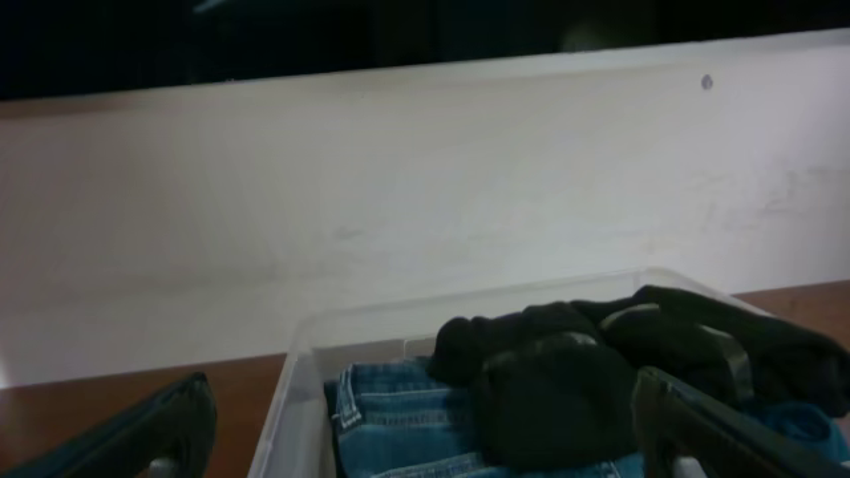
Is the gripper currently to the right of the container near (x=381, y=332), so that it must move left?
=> Yes.
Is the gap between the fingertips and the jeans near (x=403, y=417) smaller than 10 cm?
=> No.
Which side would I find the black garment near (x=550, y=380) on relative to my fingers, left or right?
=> Right.
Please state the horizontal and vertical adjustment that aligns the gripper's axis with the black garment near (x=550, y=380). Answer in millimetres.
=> 82 mm to the right, 133 mm down.
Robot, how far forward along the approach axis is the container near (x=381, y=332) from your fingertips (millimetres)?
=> 277 mm.
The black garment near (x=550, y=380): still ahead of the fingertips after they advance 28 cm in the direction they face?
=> No.
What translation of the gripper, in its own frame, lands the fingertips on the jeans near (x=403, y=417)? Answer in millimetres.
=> 15 mm to the left, 169 mm down, 142 mm forward.
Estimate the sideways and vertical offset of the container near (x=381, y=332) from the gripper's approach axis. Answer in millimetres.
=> 43 mm to the left, 201 mm down.
